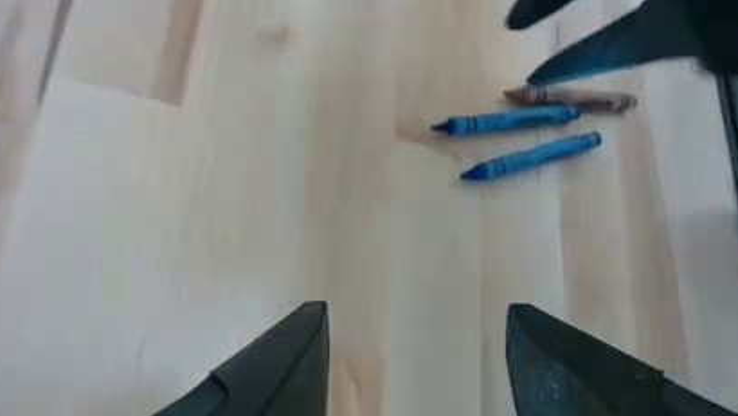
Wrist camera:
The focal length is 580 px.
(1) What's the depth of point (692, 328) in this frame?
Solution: 29.4 centimeters
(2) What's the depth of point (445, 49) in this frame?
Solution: 28.3 centimeters
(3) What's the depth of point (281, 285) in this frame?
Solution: 20.7 centimeters
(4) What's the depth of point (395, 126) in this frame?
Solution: 25.4 centimeters
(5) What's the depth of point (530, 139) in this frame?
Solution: 28.8 centimeters
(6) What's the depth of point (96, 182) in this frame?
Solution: 19.2 centimeters
